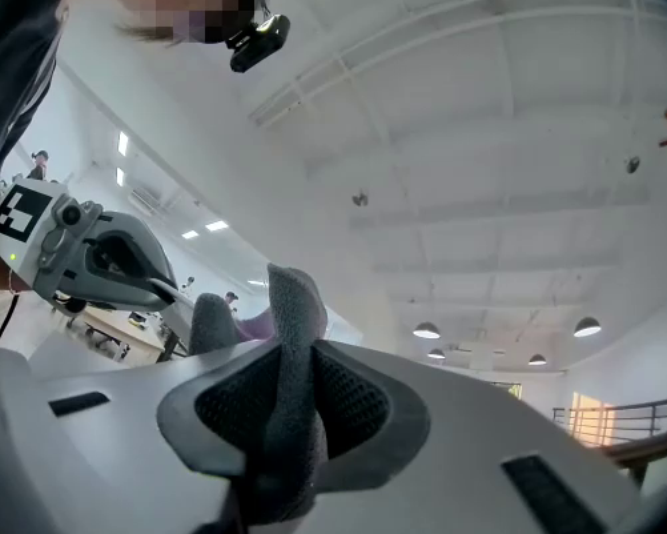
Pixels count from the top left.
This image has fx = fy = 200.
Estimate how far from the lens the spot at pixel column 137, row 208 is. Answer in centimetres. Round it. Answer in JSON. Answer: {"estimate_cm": 422}
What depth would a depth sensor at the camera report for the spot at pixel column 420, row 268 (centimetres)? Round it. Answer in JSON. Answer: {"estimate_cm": 449}
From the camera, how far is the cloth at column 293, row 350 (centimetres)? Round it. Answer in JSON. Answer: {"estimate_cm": 10}
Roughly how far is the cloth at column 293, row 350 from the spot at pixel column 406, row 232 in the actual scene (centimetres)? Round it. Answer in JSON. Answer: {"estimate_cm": 390}
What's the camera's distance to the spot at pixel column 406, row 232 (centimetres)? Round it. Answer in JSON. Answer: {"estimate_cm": 369}
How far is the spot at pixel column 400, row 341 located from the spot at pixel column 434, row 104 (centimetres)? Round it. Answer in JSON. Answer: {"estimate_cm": 656}
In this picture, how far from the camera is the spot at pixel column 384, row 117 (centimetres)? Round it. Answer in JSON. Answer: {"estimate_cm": 200}
